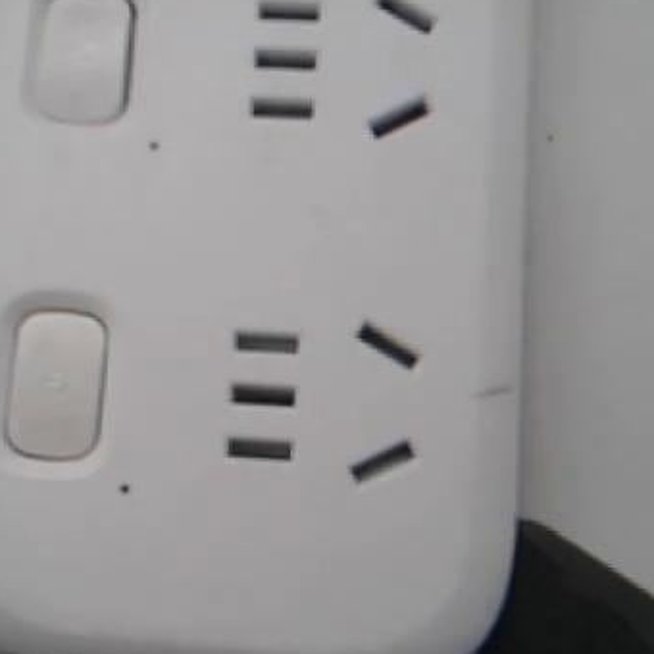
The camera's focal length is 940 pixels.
[request] To get the switch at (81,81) over to the power strip, would it have to go right or left in the image?
[reply] right
[request] Relative to the photo, should the switch be pushed down or up so it arrives at the power strip?
[reply] down
